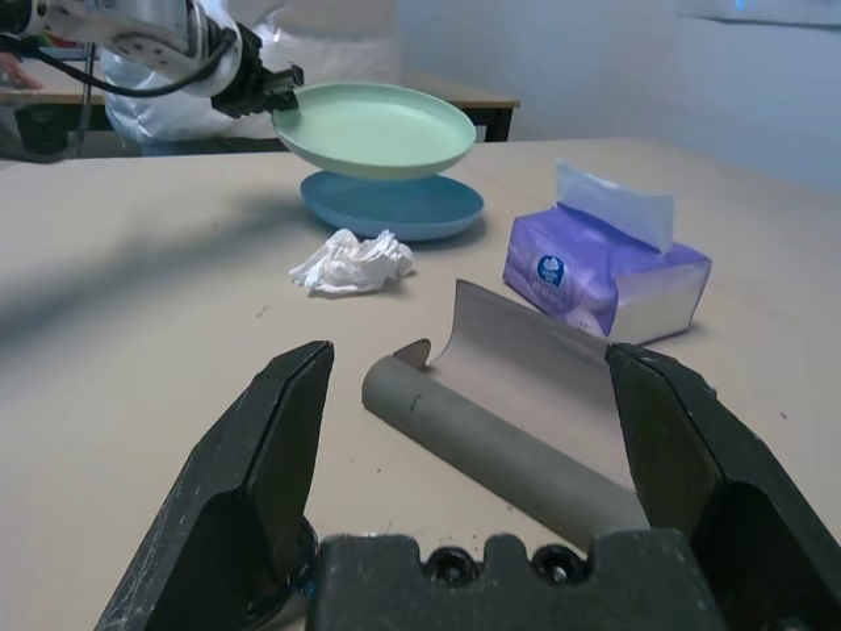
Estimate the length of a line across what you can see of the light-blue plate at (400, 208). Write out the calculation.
Actual size: about 17.5 cm
Opposite edges: (304, 205), (483, 211)
Size in pixels = sqrt((483 - 304)^2 + (211 - 205)^2) = 179 px
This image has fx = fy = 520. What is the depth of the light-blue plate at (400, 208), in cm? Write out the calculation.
Depth = focal length * actual size / size in pixels = 520 * 17.5 / 179 = 50.8 cm
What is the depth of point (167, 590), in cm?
6.2
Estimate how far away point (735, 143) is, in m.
1.46
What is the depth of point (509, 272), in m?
0.42
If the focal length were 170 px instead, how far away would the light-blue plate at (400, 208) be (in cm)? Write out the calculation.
Depth = focal length * actual size / size in pixels = 170 * 17.5 / 179 = 16.6 cm
